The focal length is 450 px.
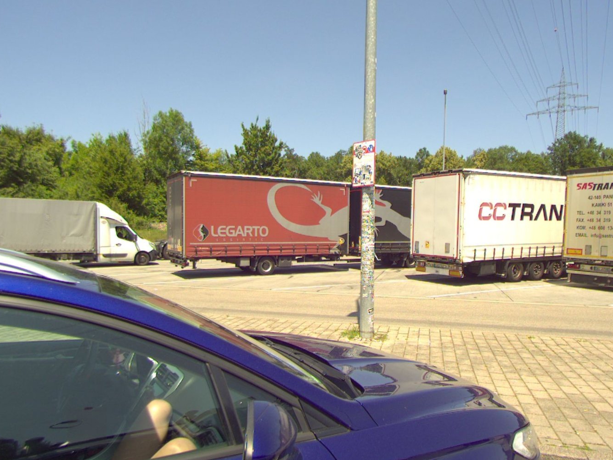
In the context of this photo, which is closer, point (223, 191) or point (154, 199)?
point (223, 191)

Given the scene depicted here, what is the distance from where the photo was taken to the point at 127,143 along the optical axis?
150 ft

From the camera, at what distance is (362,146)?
654cm

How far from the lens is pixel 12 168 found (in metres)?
36.9

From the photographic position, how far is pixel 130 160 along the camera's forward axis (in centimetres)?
3738

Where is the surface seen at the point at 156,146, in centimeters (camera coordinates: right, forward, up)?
(-1390, 4215, 740)

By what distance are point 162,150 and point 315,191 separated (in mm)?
31523

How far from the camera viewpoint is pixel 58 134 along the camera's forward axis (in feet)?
151

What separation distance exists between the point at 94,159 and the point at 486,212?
31.9 m

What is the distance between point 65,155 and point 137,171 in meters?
11.0

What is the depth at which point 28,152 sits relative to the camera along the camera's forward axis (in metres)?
39.9

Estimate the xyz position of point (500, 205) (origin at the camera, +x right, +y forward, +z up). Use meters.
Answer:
(7.23, 16.91, 0.88)

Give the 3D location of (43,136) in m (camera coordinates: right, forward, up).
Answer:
(-26.46, 46.03, 9.02)

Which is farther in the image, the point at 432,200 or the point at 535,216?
the point at 535,216

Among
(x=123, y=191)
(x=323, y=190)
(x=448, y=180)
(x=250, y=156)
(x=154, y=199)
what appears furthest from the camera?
(x=250, y=156)

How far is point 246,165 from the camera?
48558 mm

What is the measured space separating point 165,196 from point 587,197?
1617 centimetres

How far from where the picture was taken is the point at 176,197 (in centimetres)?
1732

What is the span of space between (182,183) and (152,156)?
1014 inches

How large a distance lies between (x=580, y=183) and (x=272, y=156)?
32.7 meters

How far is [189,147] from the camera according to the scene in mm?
41913

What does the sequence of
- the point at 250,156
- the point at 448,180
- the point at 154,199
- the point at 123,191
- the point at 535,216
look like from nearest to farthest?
the point at 448,180, the point at 535,216, the point at 123,191, the point at 154,199, the point at 250,156

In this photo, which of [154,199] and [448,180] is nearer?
[448,180]
